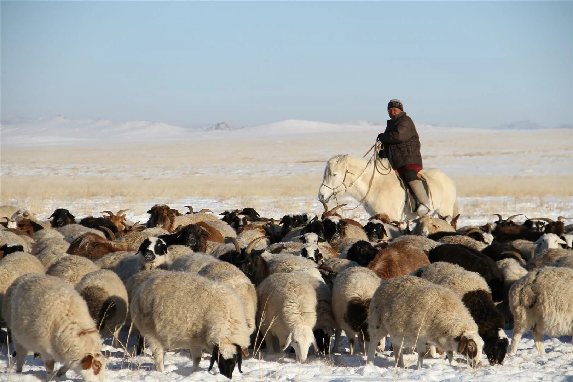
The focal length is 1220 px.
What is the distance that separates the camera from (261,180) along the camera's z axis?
7569 cm

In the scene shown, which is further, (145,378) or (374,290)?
(374,290)

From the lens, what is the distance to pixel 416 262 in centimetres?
1695

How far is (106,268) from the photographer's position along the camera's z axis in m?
16.8

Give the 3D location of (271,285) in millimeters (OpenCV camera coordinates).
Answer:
(-167, 1083, 13961)

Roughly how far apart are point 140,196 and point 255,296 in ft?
124

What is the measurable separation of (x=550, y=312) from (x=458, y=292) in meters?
1.02

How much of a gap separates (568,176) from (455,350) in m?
69.4

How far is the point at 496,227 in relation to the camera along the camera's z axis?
84.4 feet

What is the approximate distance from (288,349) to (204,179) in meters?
63.5

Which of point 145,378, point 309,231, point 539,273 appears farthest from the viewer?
point 309,231

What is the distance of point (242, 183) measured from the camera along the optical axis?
70625mm

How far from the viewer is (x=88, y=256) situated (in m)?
18.2

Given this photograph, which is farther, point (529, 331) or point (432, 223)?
point (432, 223)

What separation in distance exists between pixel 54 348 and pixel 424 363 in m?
3.98

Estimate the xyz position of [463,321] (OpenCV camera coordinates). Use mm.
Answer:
(1718, 1265, 11883)

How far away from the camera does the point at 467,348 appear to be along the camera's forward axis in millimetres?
11586

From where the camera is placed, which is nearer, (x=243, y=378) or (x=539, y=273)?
(x=243, y=378)

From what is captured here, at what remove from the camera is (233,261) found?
16812 millimetres

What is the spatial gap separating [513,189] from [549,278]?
1758 inches

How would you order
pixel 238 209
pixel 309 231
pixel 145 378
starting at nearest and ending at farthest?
1. pixel 145 378
2. pixel 309 231
3. pixel 238 209

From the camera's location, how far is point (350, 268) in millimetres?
14937

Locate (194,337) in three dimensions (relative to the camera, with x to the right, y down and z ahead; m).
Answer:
(-0.87, 1.40, 11.62)
